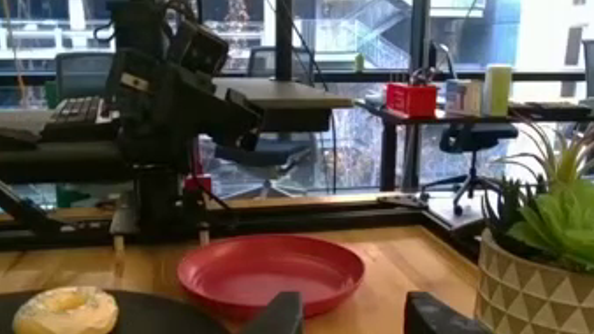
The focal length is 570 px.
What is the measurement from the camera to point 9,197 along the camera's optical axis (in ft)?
2.281

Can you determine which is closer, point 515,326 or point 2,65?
point 515,326

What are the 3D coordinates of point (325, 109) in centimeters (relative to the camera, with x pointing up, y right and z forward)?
(10.4, 5.4, 107.3)

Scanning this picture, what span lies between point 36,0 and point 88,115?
2175 mm

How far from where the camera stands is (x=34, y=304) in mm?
493

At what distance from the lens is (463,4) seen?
3522mm

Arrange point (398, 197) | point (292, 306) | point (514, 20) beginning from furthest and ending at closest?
point (514, 20) > point (398, 197) > point (292, 306)

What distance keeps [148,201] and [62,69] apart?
210.5 centimetres

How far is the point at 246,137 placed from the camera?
2.115 ft

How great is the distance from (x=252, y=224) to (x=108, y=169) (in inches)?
13.04

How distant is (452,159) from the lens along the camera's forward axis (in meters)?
3.509

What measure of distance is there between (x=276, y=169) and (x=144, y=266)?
7.517 ft

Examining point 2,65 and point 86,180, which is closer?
point 86,180

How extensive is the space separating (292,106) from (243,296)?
53.0 cm

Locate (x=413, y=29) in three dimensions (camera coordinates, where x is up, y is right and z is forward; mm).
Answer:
(820, 702, 3485)

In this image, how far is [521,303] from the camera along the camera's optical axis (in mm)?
346

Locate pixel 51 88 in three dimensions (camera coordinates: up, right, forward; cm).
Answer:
(37.9, -120.3, 284.2)

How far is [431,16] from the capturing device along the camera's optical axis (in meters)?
3.494

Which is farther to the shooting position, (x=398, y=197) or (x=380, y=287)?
(x=398, y=197)

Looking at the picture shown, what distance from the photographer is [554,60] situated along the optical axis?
12.187ft

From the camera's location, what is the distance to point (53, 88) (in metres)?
2.800

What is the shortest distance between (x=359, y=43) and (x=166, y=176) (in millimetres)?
2860

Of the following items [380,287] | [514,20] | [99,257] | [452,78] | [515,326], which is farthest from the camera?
[514,20]
